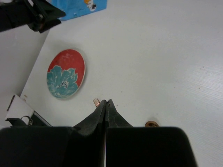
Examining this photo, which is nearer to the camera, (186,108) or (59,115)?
(186,108)

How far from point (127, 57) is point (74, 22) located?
339 mm

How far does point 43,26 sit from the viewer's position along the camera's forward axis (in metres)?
0.437

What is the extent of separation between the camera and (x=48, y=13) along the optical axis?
39.0 cm

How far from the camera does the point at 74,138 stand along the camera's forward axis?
0.122 feet

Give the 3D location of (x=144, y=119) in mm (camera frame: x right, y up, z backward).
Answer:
(96, -104, -406)

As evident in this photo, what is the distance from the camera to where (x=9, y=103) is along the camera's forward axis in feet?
2.392

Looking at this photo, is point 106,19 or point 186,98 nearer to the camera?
point 186,98

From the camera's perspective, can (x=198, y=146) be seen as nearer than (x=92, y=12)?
Yes

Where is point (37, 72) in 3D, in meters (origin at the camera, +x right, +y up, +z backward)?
(-0.379, 0.062, -0.691)

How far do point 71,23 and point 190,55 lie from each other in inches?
20.79

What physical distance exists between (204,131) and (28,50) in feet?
2.628

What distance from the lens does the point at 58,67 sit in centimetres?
60.5

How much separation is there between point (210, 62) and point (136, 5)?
1.039ft

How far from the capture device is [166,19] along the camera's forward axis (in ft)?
1.429

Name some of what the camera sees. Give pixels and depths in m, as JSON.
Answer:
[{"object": "plate", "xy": [66, 73], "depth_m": 0.580}]

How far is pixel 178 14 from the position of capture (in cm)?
42.2

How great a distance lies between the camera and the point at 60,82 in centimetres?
58.5
